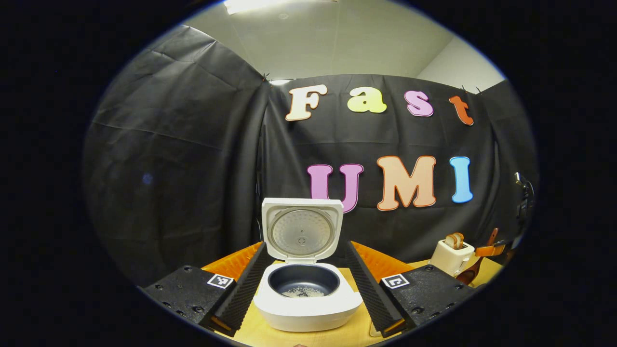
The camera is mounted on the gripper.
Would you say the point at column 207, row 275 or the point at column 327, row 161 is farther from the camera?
point at column 327, row 161
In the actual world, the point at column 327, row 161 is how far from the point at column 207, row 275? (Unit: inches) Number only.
31
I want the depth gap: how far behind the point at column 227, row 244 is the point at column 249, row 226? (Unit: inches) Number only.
5
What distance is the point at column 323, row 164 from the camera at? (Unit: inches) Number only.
32
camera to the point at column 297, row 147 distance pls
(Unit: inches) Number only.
35
